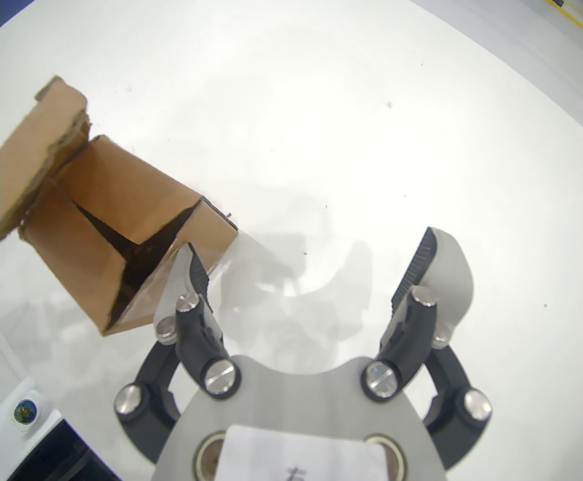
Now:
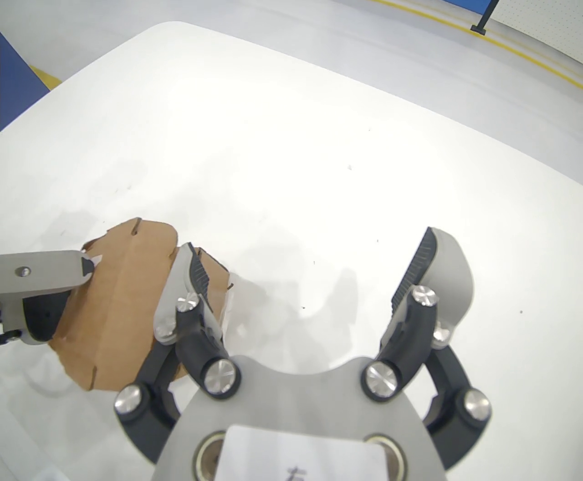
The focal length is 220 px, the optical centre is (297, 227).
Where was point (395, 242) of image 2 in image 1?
[425, 212]
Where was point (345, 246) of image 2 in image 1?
[367, 207]
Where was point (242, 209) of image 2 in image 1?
[254, 147]
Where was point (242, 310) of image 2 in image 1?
[240, 259]
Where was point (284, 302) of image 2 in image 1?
[287, 258]
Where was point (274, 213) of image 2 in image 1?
[291, 157]
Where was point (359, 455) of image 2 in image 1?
on the gripper
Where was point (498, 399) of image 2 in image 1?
[499, 397]
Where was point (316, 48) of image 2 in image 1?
out of view
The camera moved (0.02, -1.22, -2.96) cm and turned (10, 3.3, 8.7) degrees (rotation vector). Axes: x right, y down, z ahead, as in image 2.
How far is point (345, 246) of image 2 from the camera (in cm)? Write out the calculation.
Match in image 1: (367, 207)
Lens distortion: small
Without the rotation = (367, 207) rotated by (-10, -3.3, -8.7) degrees = (352, 236)
Disparity in y = 236 − 246 = -10 px
Pixels from centre = 236 − 227 = 9 px
Depth = (focal length × move down − pixels from centre × move ahead) / disparity = (220 × (-1.22) − 9 × (-2.96)) / (-10) = (-268.4 − (-26.64)) / (-10) = -241.76 / (-10) = 24.2 cm
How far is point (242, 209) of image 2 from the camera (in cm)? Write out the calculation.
Match in image 1: (254, 147)
Lens distortion: small
Without the rotation = (254, 147) rotated by (-10, -3.3, -8.7) degrees = (234, 195)
Disparity in y = 195 − 209 = -14 px
Pixels from centre = 195 − 227 = -32 px
Depth = (focal length × move down − pixels from centre × move ahead) / disparity = (220 × (-1.22) − (-32) × (-2.96)) / (-14) = (-268.4 − 94.72) / (-14) = -363.12 / (-14) = 25.9 cm
